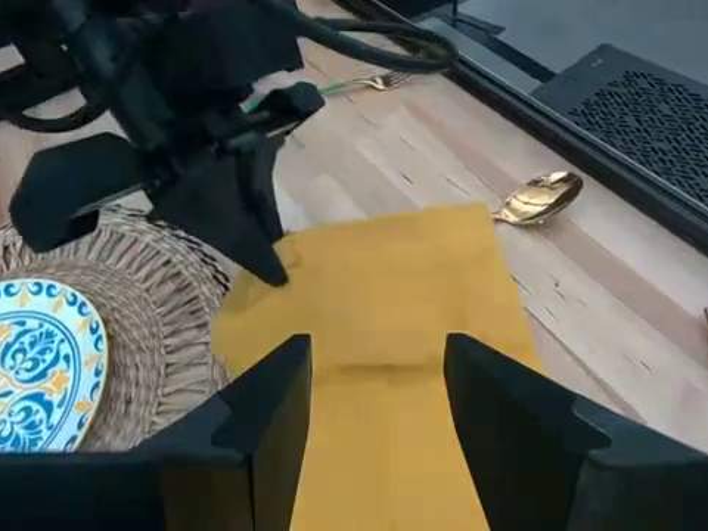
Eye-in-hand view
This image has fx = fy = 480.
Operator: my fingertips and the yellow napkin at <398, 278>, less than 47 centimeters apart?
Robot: yes
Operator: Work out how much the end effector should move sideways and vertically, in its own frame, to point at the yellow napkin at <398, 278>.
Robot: right 4.4 centimeters, then down 8.6 centimeters
